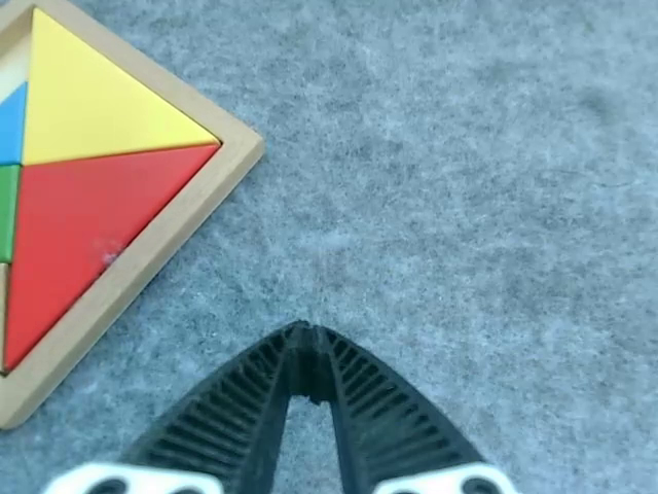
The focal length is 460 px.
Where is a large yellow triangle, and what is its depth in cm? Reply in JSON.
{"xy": [89, 110], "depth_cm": 16.5}
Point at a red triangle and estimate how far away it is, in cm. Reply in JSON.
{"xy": [83, 208], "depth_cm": 15.4}
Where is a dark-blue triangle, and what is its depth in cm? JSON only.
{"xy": [12, 108], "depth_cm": 16.6}
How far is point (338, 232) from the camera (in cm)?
16.0
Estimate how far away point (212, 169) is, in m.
0.16
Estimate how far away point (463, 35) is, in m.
0.18
